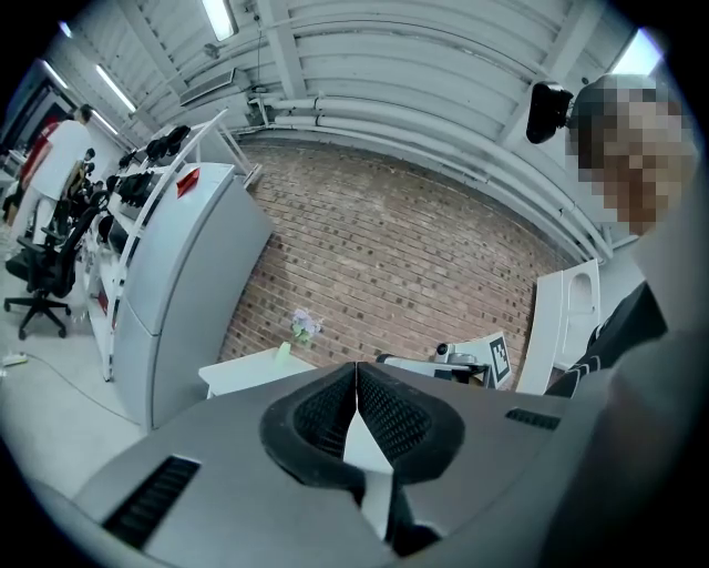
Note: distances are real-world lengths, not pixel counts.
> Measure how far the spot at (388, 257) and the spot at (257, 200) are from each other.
About 1.26 metres
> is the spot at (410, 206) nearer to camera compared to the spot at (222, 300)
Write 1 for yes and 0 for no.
0
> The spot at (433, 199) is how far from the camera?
About 1.28 metres
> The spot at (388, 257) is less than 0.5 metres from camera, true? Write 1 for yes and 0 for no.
0
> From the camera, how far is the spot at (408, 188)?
About 1.30 metres
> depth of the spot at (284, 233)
About 1.22 metres
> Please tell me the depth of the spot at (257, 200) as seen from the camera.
About 1.30 metres
